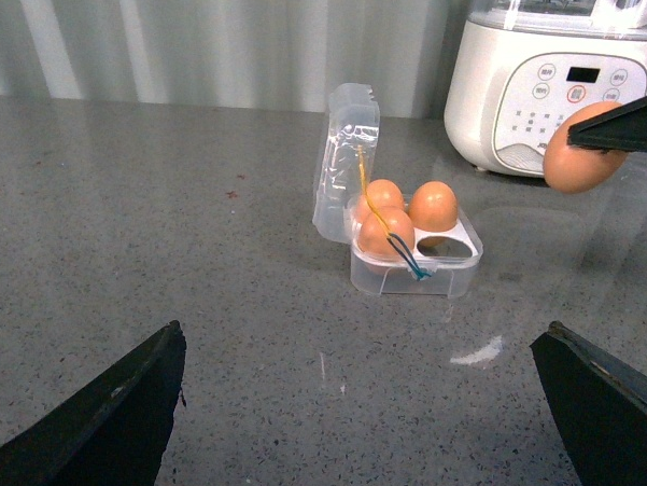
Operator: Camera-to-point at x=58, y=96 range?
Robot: 753 mm
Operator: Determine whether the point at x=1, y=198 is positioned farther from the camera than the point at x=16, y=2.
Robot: no
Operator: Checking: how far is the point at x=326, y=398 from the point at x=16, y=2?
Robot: 801 mm
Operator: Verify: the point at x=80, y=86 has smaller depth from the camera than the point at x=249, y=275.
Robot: no
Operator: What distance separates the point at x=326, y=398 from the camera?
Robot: 247 mm
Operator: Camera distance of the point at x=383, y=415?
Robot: 239 mm
